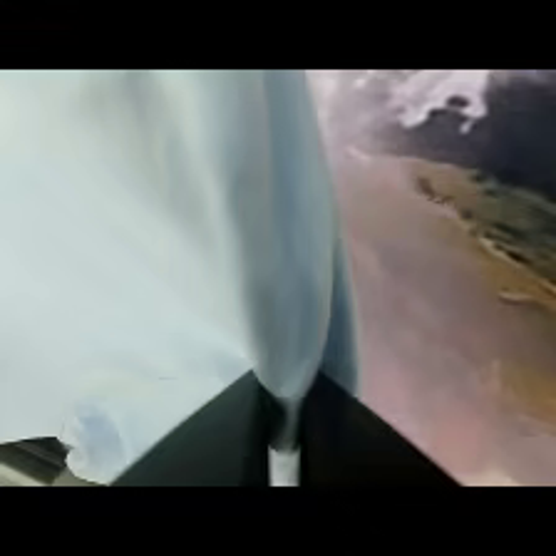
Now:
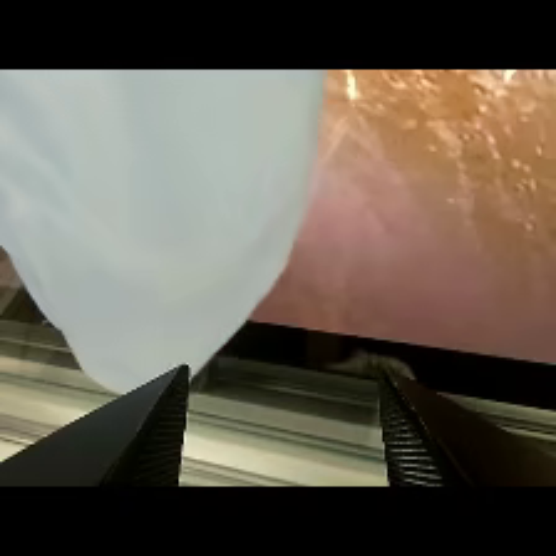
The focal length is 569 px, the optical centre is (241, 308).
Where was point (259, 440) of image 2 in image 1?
out of view
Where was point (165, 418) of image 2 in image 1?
on the gripper
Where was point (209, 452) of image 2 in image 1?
out of view
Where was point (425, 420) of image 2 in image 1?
on the gripper
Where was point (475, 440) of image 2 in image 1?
on the gripper
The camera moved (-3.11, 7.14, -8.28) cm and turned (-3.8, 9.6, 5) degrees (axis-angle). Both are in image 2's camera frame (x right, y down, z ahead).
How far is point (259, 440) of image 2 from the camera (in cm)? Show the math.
Match in image 1: out of view, so can't triangulate
Depth ≈ 46.3 cm
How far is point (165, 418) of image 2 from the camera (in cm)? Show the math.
Match in image 1: it moves with the camera, so can't triangulate
Depth ≈ 14.6 cm
